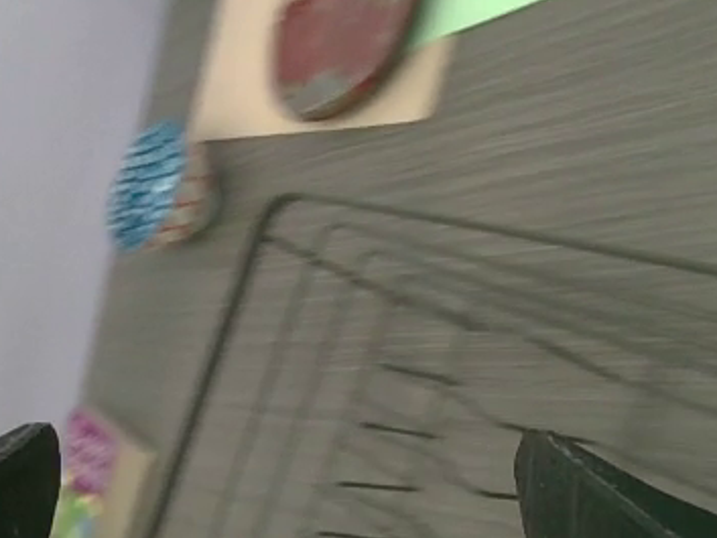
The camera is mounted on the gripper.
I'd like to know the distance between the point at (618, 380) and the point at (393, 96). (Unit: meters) roughly 0.267 m
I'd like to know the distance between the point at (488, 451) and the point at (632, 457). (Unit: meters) roughly 0.079 m
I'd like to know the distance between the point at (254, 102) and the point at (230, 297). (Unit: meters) roughly 0.173 m
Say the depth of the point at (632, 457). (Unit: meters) roughly 0.363 m
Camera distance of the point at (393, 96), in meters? roughly 0.560 m
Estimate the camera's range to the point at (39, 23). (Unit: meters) roughly 0.808 m
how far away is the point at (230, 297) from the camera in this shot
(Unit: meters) roughly 0.637 m
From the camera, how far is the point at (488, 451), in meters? roughly 0.418 m
